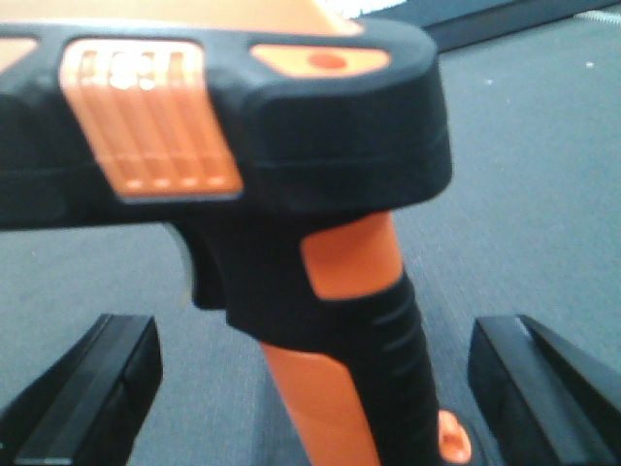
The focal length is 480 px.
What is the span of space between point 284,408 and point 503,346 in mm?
146

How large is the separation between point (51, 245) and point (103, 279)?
0.117 metres

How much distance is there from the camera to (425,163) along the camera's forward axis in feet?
0.274

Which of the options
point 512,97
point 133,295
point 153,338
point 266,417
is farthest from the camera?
point 512,97

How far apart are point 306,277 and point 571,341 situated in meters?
0.166

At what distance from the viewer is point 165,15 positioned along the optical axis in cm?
8.5

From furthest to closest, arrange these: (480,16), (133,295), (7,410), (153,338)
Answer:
(480,16) → (133,295) → (153,338) → (7,410)

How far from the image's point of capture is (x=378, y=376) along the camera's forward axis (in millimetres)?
123

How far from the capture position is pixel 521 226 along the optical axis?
297 mm

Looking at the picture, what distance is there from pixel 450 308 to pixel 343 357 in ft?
0.494

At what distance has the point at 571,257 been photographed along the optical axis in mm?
262

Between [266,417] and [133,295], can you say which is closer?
[266,417]

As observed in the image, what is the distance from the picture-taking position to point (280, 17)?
85 millimetres

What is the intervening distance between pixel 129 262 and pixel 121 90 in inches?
13.41

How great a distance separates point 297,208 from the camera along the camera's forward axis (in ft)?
0.277

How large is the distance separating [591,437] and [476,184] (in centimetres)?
29.1

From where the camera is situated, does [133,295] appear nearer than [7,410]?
No

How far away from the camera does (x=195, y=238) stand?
4.21 inches

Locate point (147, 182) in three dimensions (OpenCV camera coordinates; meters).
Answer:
(-0.027, -0.006, 0.080)

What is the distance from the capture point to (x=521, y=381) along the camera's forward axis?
97 mm

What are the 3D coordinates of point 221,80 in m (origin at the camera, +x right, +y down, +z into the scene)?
(-0.014, -0.022, 0.076)

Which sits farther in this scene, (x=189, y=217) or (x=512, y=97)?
(x=512, y=97)

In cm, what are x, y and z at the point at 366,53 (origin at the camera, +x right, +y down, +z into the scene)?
(0.9, -2.8, 8.1)
